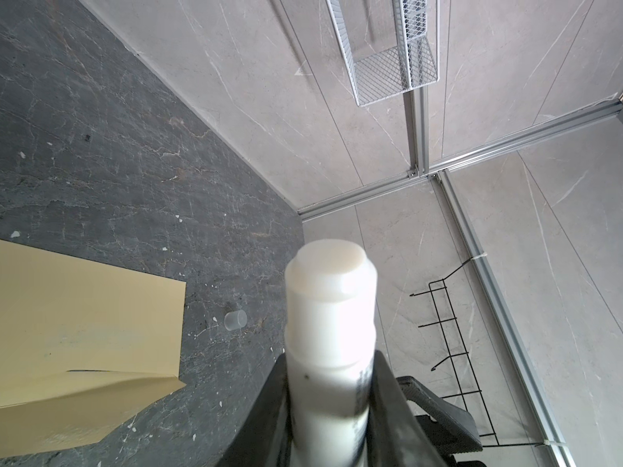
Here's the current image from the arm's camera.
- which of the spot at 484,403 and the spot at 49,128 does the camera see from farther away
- the spot at 484,403
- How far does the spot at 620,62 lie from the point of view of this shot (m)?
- 0.540 m
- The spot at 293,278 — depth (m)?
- 0.063 m
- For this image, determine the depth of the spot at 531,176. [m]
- 0.680 m
